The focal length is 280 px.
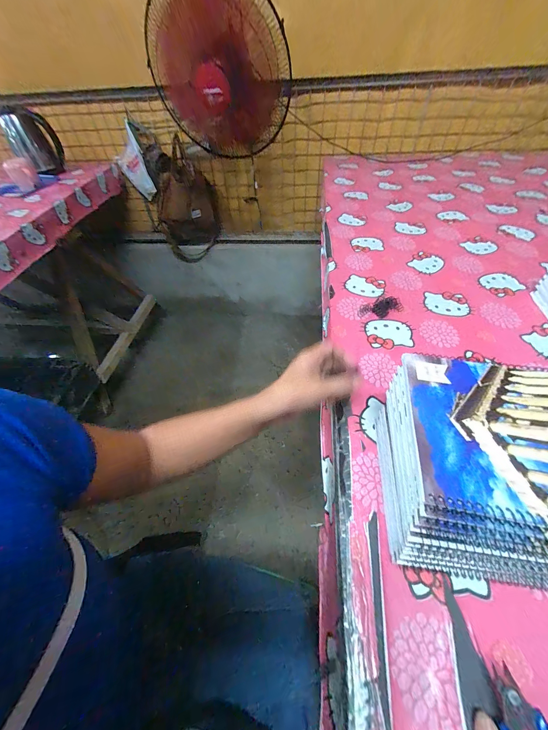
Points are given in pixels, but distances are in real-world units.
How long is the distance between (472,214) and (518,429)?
793 millimetres

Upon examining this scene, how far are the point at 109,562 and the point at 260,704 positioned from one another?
0.790 ft

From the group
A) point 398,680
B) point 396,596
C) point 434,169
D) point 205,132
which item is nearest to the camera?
point 398,680

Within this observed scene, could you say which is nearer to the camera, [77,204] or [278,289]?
[77,204]

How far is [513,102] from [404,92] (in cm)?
39.3

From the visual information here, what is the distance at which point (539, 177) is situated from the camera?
3.130ft

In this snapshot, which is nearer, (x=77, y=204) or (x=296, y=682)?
(x=296, y=682)

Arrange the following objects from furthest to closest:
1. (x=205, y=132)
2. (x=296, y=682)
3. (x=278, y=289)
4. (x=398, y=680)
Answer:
(x=278, y=289) > (x=205, y=132) > (x=296, y=682) > (x=398, y=680)

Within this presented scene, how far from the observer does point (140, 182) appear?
1.333m

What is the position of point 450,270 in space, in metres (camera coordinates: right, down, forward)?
(0.380, -0.204, 0.599)

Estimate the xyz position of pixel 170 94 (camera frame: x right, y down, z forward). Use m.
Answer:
(-0.383, -1.007, 1.037)

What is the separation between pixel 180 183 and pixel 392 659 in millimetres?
1620

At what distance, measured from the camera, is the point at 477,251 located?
25.39 inches

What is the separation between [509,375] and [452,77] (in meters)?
1.374

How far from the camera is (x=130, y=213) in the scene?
145.0 cm

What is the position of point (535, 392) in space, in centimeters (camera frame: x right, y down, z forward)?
(24.3, 2.5, 25.9)

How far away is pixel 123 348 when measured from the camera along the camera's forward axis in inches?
55.63

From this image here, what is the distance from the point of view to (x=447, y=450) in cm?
22.3

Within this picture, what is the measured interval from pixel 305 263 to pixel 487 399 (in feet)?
4.817

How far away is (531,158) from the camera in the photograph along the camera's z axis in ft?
3.473

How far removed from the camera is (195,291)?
1766 millimetres

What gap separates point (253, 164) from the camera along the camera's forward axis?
48.58 inches
